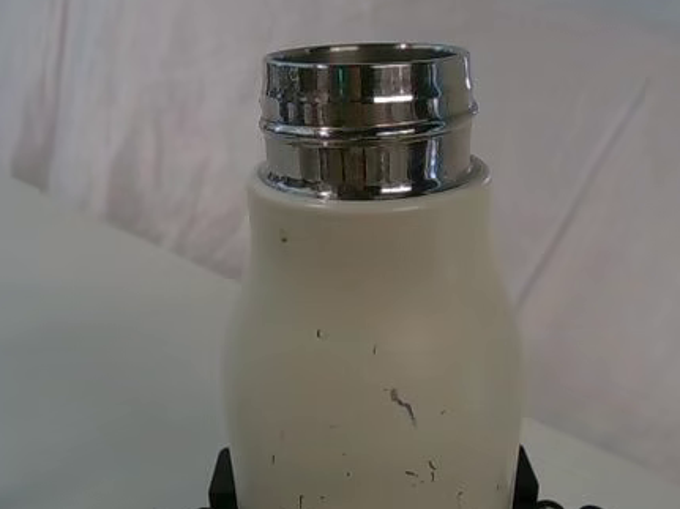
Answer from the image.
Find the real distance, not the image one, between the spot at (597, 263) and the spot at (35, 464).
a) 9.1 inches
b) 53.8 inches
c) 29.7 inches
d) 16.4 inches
d) 16.4 inches
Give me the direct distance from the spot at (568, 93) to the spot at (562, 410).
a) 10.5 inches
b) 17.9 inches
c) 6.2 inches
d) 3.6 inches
a) 10.5 inches
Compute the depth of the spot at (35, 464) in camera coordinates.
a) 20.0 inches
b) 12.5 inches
b) 12.5 inches
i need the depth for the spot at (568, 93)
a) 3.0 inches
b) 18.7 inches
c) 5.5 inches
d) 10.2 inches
b) 18.7 inches
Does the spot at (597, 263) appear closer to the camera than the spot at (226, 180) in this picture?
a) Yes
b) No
a) Yes
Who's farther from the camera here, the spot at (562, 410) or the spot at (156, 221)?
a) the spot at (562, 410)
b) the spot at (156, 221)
b) the spot at (156, 221)
